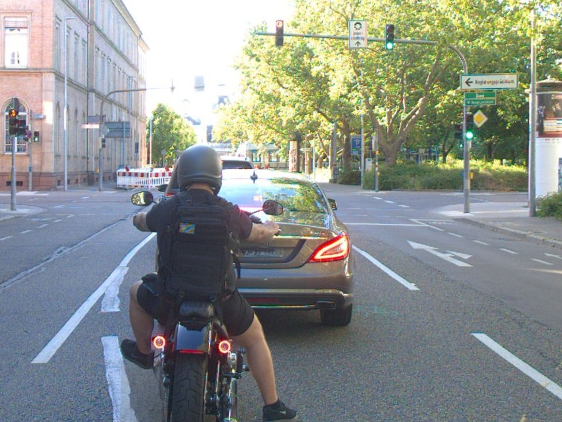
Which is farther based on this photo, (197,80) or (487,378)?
(197,80)

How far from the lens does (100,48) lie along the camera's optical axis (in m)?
63.5

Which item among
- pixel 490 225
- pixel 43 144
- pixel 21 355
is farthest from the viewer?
pixel 43 144

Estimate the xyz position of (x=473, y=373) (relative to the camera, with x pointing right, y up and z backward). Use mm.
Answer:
(1425, -1150, -7059)

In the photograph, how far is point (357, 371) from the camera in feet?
23.1

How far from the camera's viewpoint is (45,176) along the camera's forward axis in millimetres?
47540

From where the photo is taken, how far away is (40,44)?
155ft

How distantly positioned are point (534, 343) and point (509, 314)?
1657 millimetres

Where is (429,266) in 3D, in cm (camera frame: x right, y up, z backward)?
(228, -80, -1447)

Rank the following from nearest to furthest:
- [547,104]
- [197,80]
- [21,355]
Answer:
[21,355] < [547,104] < [197,80]

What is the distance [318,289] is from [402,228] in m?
15.3

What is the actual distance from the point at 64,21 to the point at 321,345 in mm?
45384

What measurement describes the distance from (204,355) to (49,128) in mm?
44745

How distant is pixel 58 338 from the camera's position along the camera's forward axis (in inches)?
324

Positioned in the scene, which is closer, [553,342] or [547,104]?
[553,342]

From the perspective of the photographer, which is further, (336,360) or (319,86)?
(319,86)

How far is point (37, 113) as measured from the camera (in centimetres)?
4747

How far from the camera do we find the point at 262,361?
489cm

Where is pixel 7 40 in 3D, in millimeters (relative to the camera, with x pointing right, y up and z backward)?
(-14255, 8444, -47634)

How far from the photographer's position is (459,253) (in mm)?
16817

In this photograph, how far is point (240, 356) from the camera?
4.70 meters

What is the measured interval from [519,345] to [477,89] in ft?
76.9

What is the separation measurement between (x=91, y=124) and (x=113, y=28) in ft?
43.3
